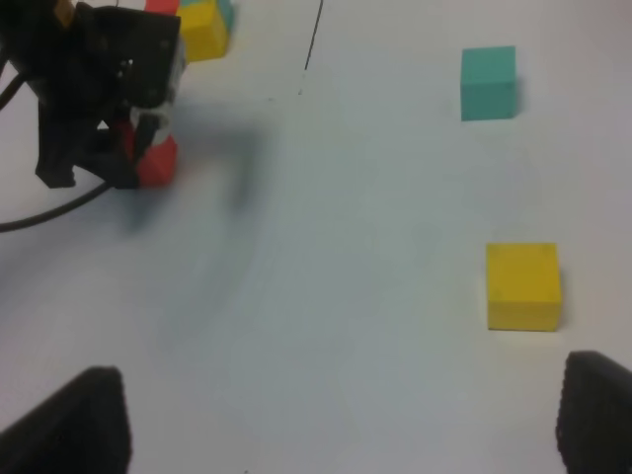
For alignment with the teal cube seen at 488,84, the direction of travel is right.
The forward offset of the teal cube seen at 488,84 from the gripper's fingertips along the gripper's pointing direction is 0.340 m.
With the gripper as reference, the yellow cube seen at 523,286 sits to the right.
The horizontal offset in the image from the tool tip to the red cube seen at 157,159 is 0.114 m to the left.
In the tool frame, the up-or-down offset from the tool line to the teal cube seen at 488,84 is 0.008 m up.
